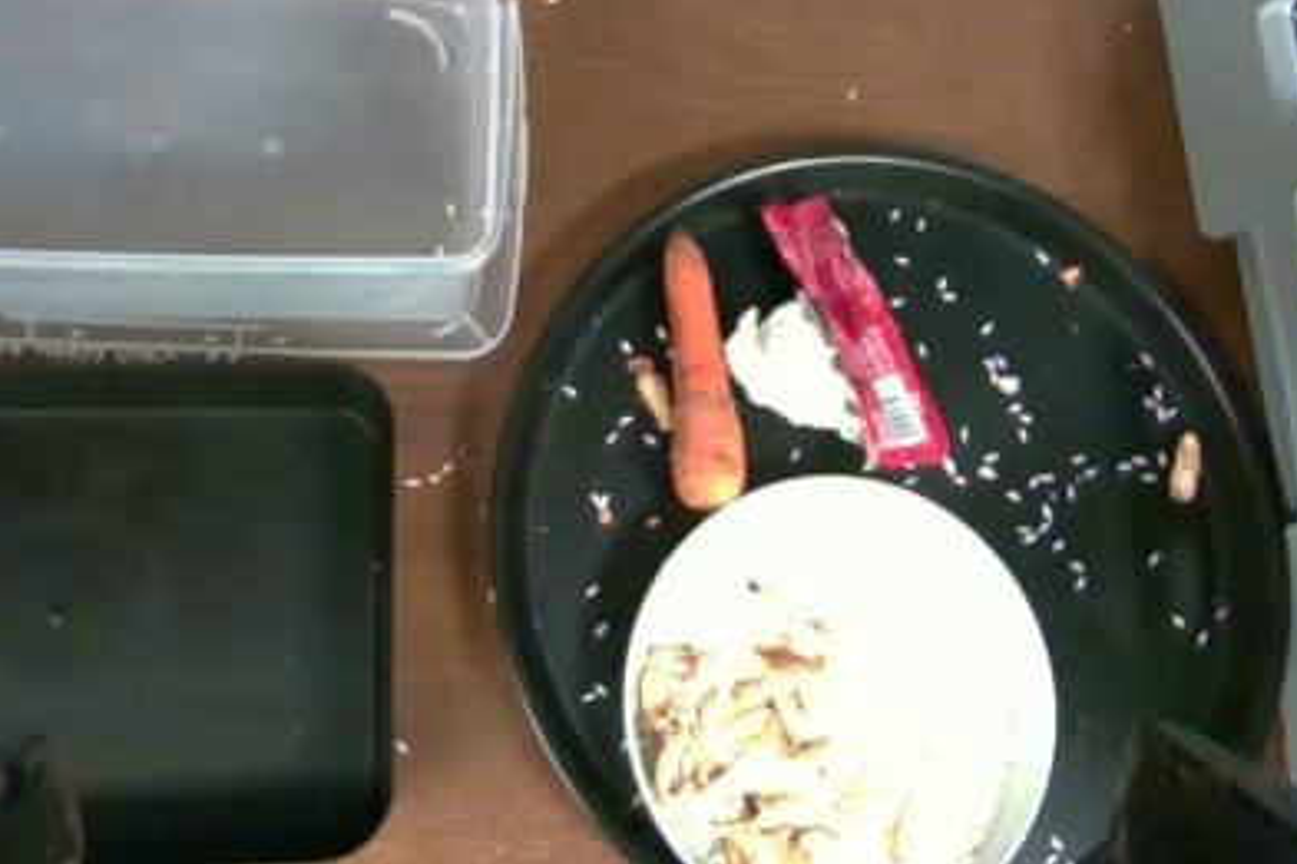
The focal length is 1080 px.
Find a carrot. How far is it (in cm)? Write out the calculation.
Position in the image: (709, 425)
Endpoints: (698, 248), (712, 506)
Size in pixels = sqrt((712 - 698)**2 + (506 - 248)**2) = 258 px
Real size ~ 11.7 cm
Distance from the camera = focal length * real size / size in pixels = 1080 * 11.7 / 258 = 49.0 cm
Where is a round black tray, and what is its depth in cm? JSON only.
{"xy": [1166, 633], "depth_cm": 49.3}
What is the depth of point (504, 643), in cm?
45.1
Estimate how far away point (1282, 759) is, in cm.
48.9
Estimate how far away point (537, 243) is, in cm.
49.6
